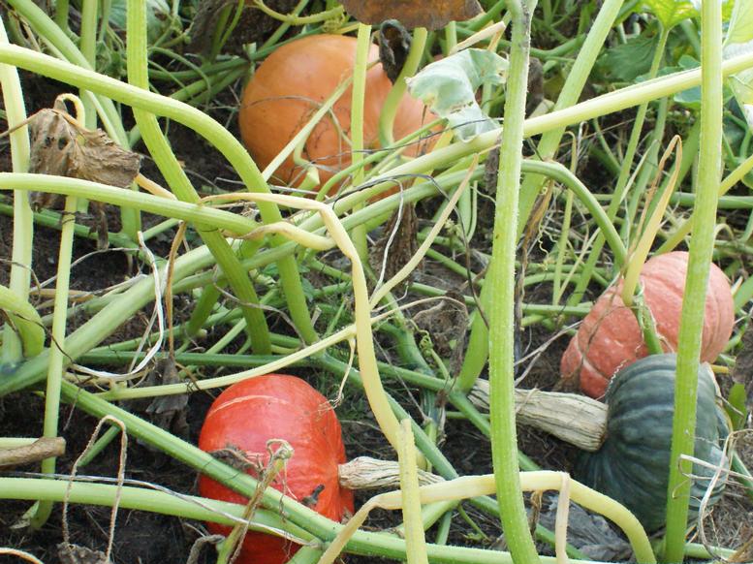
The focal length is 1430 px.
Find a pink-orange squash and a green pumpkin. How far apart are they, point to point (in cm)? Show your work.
Pink-orange squash: at (623, 329), depth ≈ 155.4 cm
Green pumpkin: at (651, 439), depth ≈ 141.3 cm
Offset in the image plane ≈ 10.8 cm
Depth offset = 155.4 − 141.3 = 14.1 cm
Distance = √(offset in the image plane² + depth offset²) = √(10.8² + 14.1²) = 17.8 cm
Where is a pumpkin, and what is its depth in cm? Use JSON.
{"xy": [299, 473], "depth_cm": 127.6}
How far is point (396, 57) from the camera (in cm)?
162.3
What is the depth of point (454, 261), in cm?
177.2
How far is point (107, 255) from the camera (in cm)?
156.9
